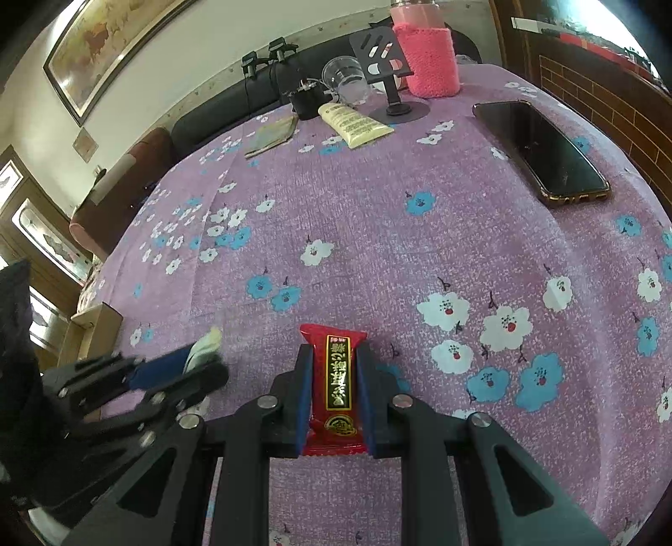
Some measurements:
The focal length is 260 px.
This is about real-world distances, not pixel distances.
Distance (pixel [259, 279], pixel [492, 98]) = 34.3 centimetres
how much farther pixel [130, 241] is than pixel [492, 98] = 18.4 centimetres
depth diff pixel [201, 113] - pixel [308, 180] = 89.7 centimetres
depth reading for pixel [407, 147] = 21.5 centimetres
